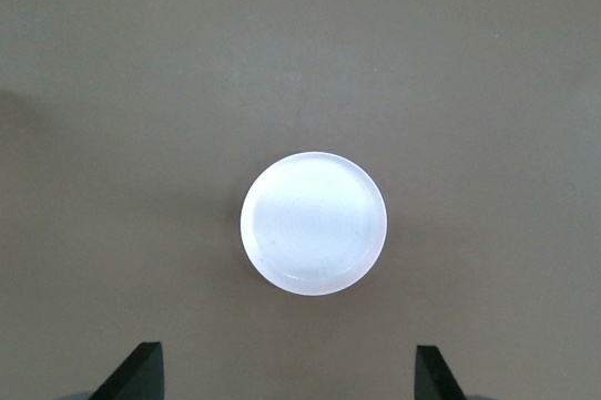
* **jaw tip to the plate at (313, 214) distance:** 40 centimeters
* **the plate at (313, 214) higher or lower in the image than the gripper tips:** higher
